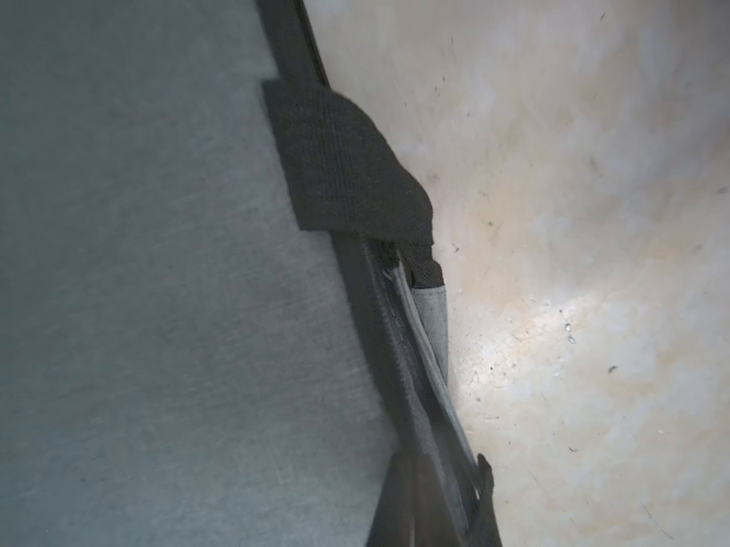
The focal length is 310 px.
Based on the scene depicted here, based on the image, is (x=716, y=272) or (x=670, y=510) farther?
(x=670, y=510)

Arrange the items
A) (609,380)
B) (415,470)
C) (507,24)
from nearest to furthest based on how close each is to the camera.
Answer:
(415,470), (507,24), (609,380)

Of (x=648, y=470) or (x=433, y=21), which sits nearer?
(x=433, y=21)

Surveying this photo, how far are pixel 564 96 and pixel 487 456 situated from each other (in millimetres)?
170

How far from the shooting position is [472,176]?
0.135m

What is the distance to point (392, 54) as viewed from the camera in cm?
13.1

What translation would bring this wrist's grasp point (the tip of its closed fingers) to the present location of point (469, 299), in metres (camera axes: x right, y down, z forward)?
(0.040, -0.041, 0.051)

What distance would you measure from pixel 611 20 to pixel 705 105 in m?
0.055

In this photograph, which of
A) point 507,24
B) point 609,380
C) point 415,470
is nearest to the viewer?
point 415,470

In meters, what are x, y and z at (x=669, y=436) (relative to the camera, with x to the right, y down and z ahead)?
(0.171, 0.086, 0.150)

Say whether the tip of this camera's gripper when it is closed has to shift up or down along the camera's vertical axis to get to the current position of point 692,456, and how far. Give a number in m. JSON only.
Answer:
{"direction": "down", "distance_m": 0.045}

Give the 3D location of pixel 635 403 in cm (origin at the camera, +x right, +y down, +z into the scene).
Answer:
(14.7, 6.6, 14.8)

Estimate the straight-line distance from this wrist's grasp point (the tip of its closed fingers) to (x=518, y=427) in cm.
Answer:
9.7

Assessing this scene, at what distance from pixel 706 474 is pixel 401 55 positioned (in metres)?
0.269

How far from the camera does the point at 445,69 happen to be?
130 mm

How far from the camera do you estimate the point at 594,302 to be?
5.50 inches

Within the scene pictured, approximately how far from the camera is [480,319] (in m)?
0.145

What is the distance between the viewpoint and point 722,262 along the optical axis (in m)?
0.130

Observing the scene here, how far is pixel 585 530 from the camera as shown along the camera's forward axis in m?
0.163

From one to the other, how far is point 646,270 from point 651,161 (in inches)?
1.87

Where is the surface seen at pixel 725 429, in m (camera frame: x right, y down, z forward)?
(0.202, 0.082, 0.147)

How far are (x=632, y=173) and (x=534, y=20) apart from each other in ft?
0.248

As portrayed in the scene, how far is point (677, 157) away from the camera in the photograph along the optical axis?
125mm

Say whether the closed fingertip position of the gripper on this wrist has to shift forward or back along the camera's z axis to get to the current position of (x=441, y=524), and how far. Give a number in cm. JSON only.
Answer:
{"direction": "back", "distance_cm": 3.2}

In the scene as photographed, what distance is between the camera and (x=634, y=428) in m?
0.151

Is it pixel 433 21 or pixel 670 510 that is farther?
pixel 670 510

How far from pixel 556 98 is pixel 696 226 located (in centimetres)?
8.9
